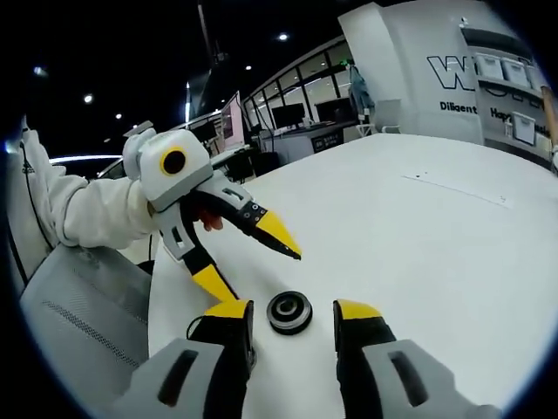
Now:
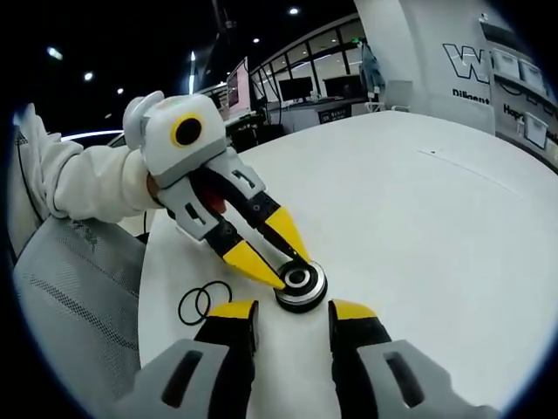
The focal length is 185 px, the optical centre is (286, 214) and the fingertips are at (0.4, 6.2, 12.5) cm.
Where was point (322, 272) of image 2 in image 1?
[307, 302]
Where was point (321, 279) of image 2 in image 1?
[307, 307]
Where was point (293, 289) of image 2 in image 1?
[283, 316]
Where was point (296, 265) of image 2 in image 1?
[285, 297]
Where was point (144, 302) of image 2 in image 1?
[151, 328]
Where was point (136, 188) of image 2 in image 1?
[140, 212]
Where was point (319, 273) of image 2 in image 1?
[305, 303]
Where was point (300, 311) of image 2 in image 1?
[291, 333]
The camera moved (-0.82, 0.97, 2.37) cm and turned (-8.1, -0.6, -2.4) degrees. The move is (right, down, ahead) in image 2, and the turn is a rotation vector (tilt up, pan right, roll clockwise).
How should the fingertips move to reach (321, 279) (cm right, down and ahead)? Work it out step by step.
In image 1: (307, 307)
Lens distortion: small
Corrected for the turn = (307, 307) rotated by (8.1, 0.6, 2.4) degrees = (305, 277)
Disparity in x = 305 - 321 = -16 px
Pixels from centre = 305 - 286 = 19 px
Depth = (focal length * move right - pixels from centre * move ahead) / disparity = (185 * (-0.82) - 19 * 2.37) / (-16) = (-151.7 - 45.03) / (-16) = -196.73 / (-16) = 12.3 cm
Right of the camera ~ 2.4 cm
Down from the camera ~ 4.5 cm
From the fingertips = (right, down, depth) - fingertips = (2.4, 4.5, 12.3) - (0.4, 6.2, 12.5) = (2.0, -1.7, -0.2) cm
Would the fingertips close on that exact spot? maybe
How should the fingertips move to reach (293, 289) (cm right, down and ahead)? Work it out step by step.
In image 1: (283, 316)
Lens distortion: too large to triangulate
Depth by eye ~ 13.1 cm
Right of the camera ~ 0.5 cm
Down from the camera ~ 5.6 cm
From the fingertips = (right, down, depth) - fingertips = (0.5, 5.6, 13.1) - (0.4, 6.2, 12.5) = (0.1, -0.6, 0.6) cm
Would the fingertips close on that exact spot? maybe
